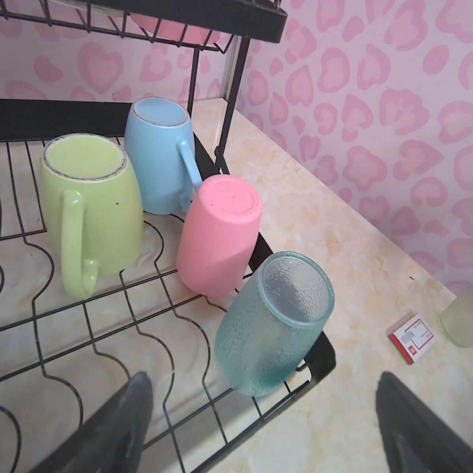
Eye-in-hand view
1. Is the width of the pink tumbler near [216, 238] greater than 3cm?
Options: Yes | No
Yes
2. Would a person carrying the yellow-green mug near [90, 204] over to the pink tumbler near [216, 238] have to move it toward the right or the left side of the photo?
Options: left | right
right
3. which way does the teal tumbler near [274, 323] need to move to get to the blue mug near [157, 159]? left or right?
Options: right | left
left
4. Tell me whether the teal tumbler near [274, 323] has to head closer to the camera or farther from the camera to reach the blue mug near [157, 159].
Options: farther | closer
farther
